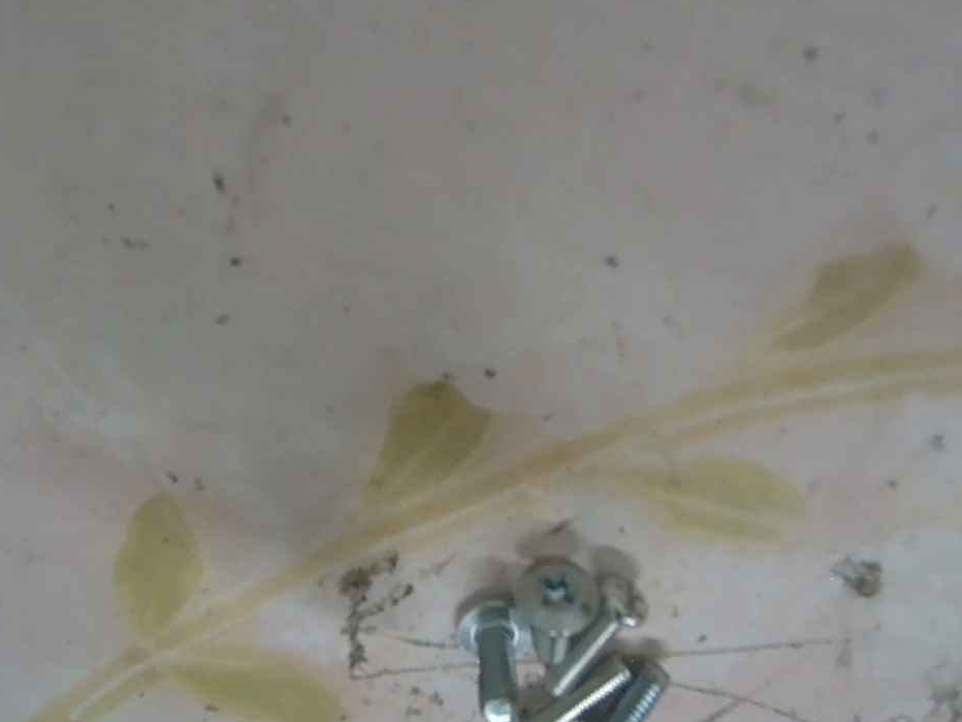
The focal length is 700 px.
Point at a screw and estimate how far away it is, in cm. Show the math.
Location: (493, 634)
Edges: (483, 601), (515, 708)
Size in pixels = √((515 - 483)² + (708 - 601)²) = 112 px
Physical size ≈ 1.8 cm
Distance from the camera = focal length · physical size / size in pixels = 700 · 1.8 / 112 = 11.2 cm
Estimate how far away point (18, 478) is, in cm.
9.7
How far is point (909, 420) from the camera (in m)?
0.097
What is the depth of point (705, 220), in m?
0.084
